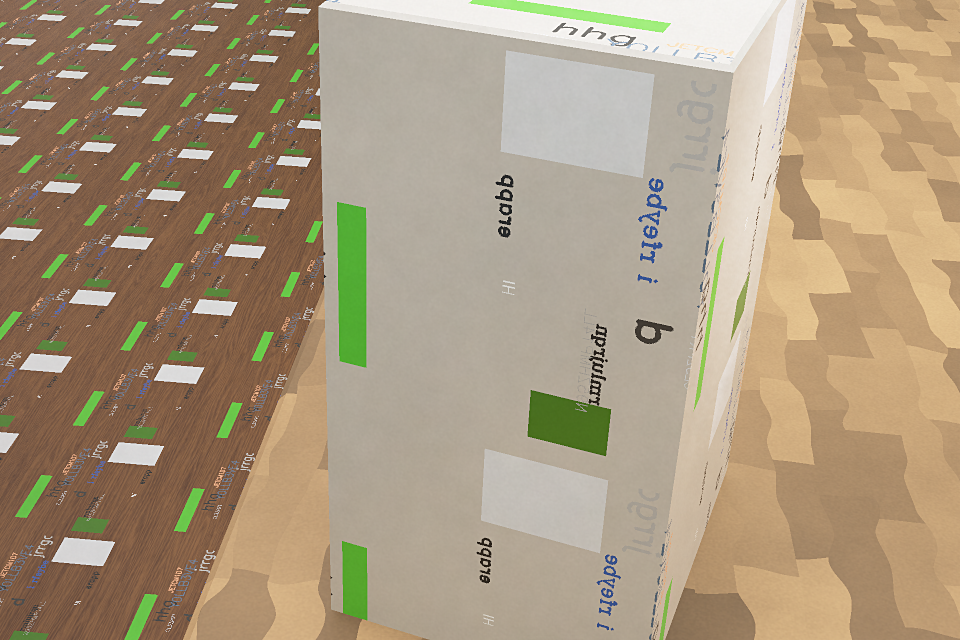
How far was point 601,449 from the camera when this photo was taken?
21.3 centimetres

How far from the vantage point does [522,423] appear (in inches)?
8.54

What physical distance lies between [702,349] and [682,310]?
16 millimetres

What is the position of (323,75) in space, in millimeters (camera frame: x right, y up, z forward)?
(-24, 38, 200)

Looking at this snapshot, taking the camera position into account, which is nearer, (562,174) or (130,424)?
(562,174)

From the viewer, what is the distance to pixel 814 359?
0.347m

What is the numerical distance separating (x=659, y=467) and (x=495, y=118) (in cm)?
6.3

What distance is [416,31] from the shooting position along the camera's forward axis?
191 millimetres

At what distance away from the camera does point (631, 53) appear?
7.11 inches

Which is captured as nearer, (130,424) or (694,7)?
(694,7)

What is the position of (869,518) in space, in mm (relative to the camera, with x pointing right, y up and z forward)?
(87, -44, 289)

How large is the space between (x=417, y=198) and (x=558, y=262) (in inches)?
0.97

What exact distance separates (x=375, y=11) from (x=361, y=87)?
1.2 cm

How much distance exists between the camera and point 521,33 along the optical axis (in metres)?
0.185

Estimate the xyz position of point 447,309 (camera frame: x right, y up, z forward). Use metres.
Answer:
(-0.005, 0.002, 0.212)

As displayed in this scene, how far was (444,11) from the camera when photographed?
0.631 ft

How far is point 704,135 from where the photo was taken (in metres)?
0.182

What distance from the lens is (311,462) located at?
0.298m

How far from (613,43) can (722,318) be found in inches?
2.49

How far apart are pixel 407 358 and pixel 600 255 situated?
0.042 m
